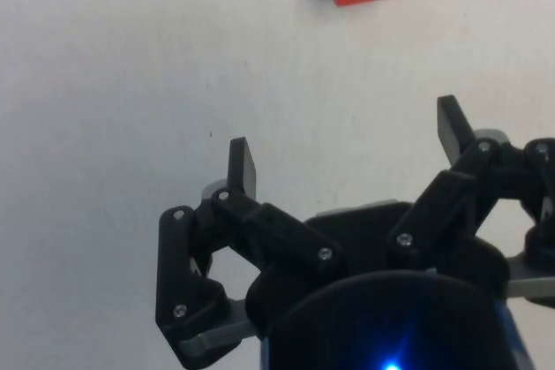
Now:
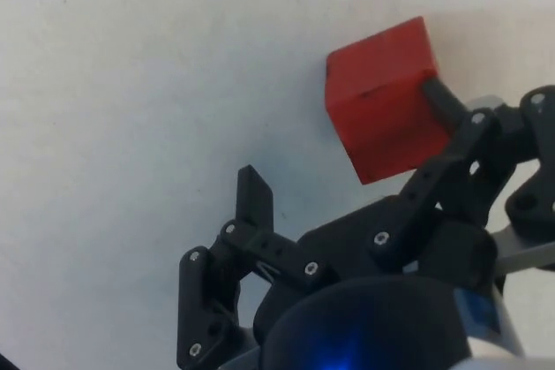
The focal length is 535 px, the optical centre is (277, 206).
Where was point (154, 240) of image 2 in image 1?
[121, 68]
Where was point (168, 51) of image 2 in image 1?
out of view
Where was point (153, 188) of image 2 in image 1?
[142, 11]
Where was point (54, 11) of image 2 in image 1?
out of view
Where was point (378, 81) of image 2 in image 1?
out of view
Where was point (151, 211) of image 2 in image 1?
[130, 35]
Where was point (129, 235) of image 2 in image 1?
[99, 57]
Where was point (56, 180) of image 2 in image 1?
out of view
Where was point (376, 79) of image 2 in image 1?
out of view
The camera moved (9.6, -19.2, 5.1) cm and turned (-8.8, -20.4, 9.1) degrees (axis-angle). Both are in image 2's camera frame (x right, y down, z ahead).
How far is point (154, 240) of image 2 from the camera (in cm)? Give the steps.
Same point in image 1: (121, 68)
Lens distortion: small
Without the rotation = (121, 68) rotated by (8.8, 20.4, -9.1) degrees = (286, -4)
Parallax in y = -4 - 240 = -244 px
Pixels from centre = -4 - 206 = -210 px
Depth = (focal length * move down - pixels from centre * move ahead) / parallax = (535 * (-19.2) - (-210) * 5.1) / (-244) = (-10272 - (-1071)) / (-244) = -9201 / (-244) = 37.7 cm
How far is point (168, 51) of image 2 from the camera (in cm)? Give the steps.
Same point in image 1: out of view, so can't triangulate
Depth ≈ 28.1 cm
